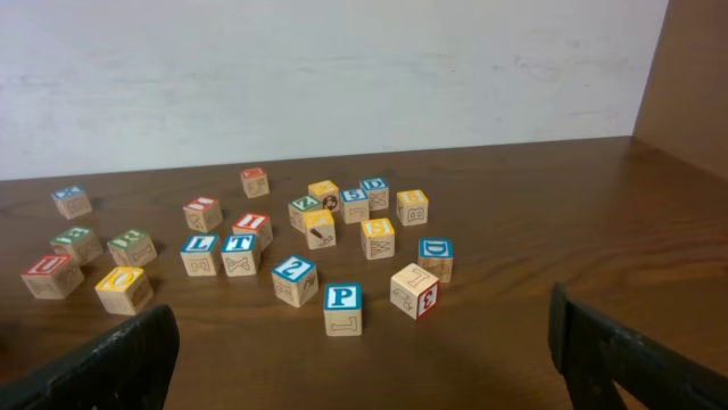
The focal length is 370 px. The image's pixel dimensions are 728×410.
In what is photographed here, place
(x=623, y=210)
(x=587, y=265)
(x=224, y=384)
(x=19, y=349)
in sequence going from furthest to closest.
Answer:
(x=623, y=210), (x=587, y=265), (x=19, y=349), (x=224, y=384)

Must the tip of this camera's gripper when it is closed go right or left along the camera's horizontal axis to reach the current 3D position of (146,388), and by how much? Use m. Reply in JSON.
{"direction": "left", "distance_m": 0.047}

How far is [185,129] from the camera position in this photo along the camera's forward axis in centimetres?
57.5

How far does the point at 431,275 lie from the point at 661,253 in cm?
25.8

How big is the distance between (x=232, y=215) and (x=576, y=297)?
1.277ft

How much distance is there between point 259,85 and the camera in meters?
0.557

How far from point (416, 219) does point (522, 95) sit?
330 mm

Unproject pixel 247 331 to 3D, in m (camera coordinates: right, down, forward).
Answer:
(-0.095, 0.108, 0.310)

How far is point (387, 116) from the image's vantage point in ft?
1.971

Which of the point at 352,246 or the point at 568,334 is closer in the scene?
the point at 568,334

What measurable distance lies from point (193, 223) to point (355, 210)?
193 mm

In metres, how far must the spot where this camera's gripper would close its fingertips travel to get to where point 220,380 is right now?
0.226

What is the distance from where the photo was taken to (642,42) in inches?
23.15

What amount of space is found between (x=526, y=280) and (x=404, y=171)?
26.3 centimetres

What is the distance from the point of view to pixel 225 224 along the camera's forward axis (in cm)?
45.1

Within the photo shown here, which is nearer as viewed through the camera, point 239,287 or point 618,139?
point 239,287

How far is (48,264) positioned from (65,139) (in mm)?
308

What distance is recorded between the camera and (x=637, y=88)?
0.623m

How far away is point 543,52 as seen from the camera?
578 mm

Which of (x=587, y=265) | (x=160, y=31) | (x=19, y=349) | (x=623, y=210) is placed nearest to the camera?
(x=19, y=349)

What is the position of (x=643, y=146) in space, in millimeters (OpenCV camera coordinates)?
(475, -96, 614)

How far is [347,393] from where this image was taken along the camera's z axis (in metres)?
0.260

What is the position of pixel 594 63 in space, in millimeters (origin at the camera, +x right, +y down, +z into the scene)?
(380, -228, 594)

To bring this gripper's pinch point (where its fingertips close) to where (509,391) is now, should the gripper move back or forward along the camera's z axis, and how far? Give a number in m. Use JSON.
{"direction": "forward", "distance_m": 0.161}

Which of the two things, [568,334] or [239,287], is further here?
[239,287]

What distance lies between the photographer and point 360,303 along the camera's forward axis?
29.3cm

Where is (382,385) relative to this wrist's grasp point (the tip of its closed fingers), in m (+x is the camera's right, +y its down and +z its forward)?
(0.016, 0.096, 0.169)
